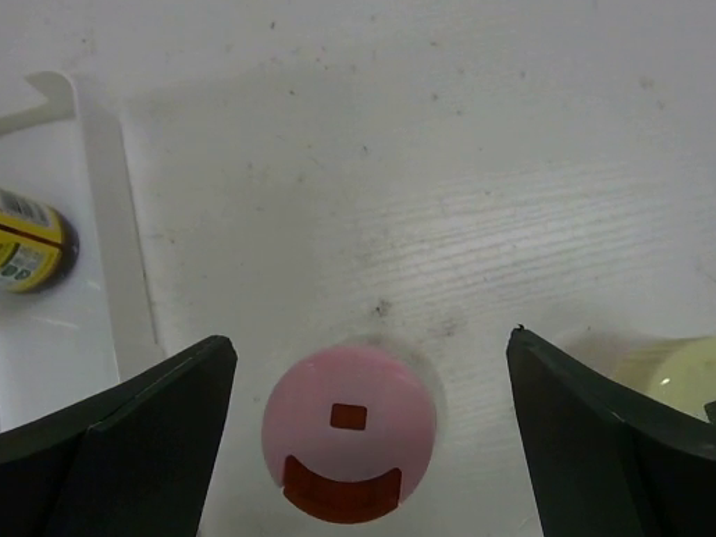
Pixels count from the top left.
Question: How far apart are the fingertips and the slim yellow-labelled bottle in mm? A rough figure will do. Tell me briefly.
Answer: About 169 millimetres.

